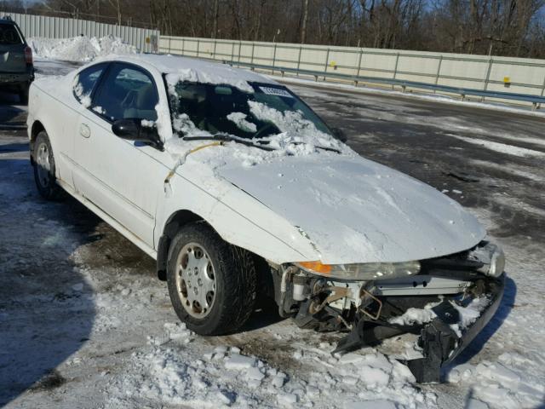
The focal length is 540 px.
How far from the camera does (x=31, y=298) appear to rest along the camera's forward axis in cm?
369

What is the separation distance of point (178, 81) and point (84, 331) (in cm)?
202

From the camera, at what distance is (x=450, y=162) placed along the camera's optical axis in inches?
378

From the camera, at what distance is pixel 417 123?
14.7 meters

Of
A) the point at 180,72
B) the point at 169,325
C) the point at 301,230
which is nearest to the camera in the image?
the point at 301,230

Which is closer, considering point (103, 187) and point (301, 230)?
point (301, 230)

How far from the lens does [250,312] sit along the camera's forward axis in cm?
326

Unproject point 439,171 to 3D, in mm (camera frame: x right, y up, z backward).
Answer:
(2713, 532, -8773)

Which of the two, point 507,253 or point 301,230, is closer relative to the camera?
point 301,230

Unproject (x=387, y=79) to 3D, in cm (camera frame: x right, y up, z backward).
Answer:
(601, 650, -2819)

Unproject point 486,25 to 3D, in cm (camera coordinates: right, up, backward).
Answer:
(1646, 1378, -4159)

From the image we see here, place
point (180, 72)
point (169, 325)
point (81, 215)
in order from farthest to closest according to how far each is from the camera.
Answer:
point (81, 215) > point (180, 72) > point (169, 325)

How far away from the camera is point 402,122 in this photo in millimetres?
14773

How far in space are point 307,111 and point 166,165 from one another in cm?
176

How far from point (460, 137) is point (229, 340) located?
421 inches

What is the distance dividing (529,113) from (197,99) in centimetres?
2045

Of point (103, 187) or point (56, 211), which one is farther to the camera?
point (56, 211)

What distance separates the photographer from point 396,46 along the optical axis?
4644 centimetres

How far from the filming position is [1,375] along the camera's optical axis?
9.31 ft

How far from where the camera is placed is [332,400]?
9.41 feet

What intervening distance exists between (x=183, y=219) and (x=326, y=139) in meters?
1.62

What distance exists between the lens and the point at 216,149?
12.3ft

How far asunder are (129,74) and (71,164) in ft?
3.27
